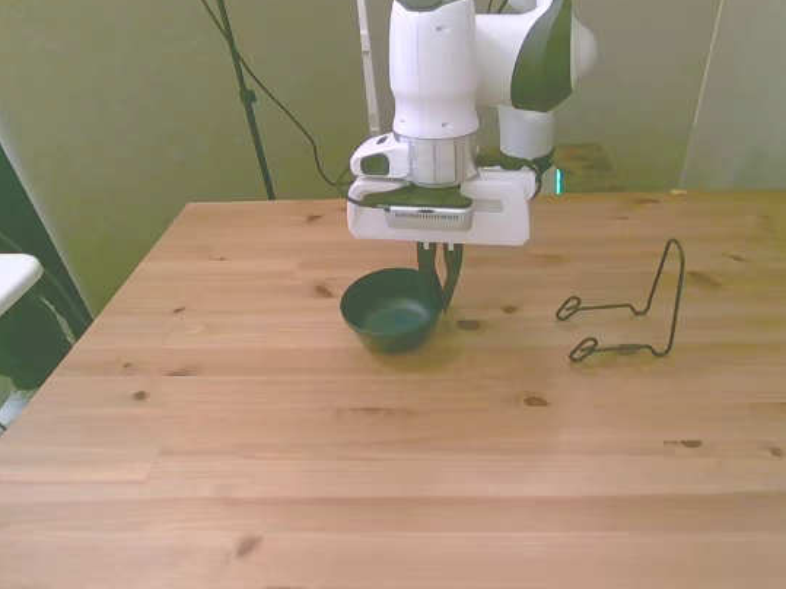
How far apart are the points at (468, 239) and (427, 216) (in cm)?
5.0
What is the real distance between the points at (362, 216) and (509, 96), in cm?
20.0
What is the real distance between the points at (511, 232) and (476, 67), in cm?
17.2
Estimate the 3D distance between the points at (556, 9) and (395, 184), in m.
0.241
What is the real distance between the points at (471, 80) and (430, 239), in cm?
17.7
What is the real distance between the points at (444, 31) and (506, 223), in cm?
20.3
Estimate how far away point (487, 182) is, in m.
0.584
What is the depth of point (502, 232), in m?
0.606
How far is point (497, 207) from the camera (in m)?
0.597
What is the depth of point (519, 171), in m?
0.588
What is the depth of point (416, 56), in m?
0.514
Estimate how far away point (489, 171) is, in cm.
59.3
